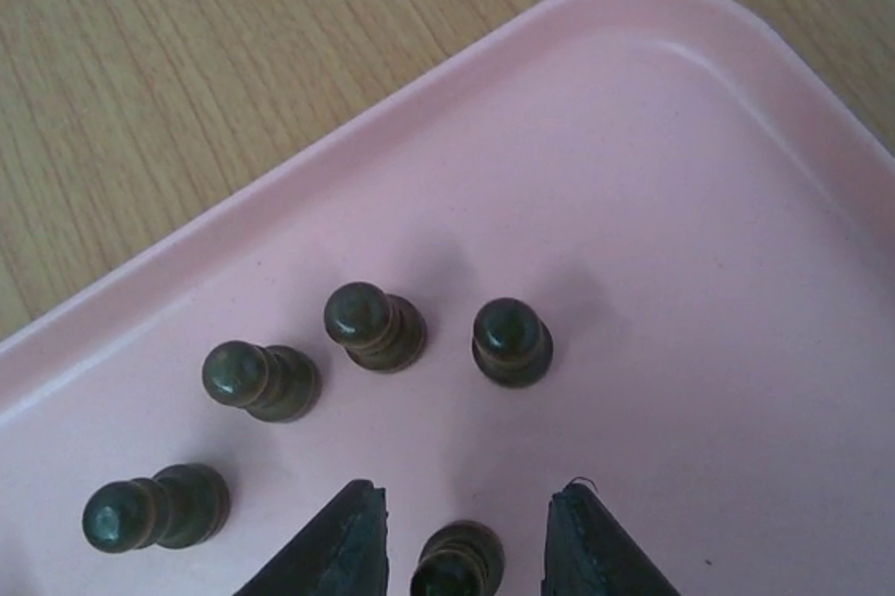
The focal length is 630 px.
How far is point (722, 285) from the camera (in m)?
0.122
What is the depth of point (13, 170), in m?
0.153
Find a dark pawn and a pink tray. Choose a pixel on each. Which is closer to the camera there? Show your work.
Dark pawn: pixel (172, 510), depth ~ 10.9 cm
Pink tray: pixel (628, 162), depth ~ 13.0 cm
Compare the depths: 10.9 < 13.0
Answer: dark pawn
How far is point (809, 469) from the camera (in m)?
0.113
